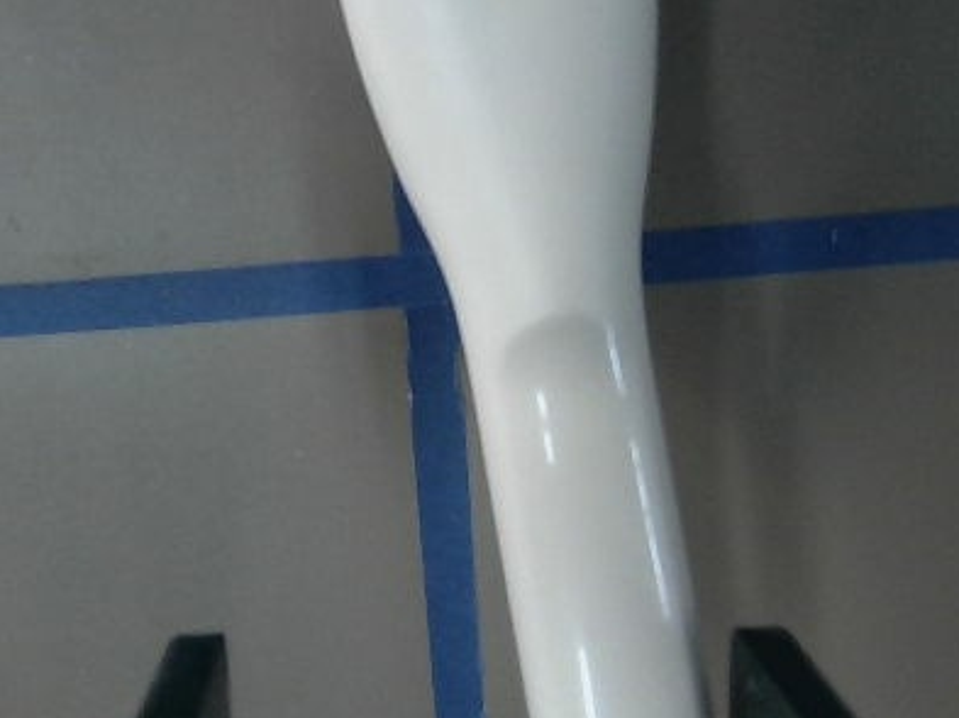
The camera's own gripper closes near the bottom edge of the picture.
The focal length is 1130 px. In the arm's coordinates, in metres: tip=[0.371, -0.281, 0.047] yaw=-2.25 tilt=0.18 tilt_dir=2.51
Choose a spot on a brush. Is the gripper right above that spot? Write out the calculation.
Brush: pixel (572, 494)
Where the gripper would land: (455, 507)
Error right in the image ≈ 0.011 m
Error up in the image ≈ 0.034 m
Image right, in the arm's axes = (cos(yaw), sin(yaw)) = (cos(-2.25), sin(-2.25)) = (-0.628, -0.778)
Image up, in the arm's axes = (-sin(yaw), cos(yaw)) = (0.778, -0.628)
Move = error right × image right + error up × image up = 0.011 × (-0.628, -0.778) + 0.034 × (0.778, -0.628) = (0.020, -0.030) m
Target = tip + move = (0.371, -0.281) + (0.020, -0.030) = (0.391, -0.311) m
Length of the move = √(0.020² + (-0.030)²) = 0.036 m
Lined up (within 0.02 m)? 0.036 ≥ 0.02, so no
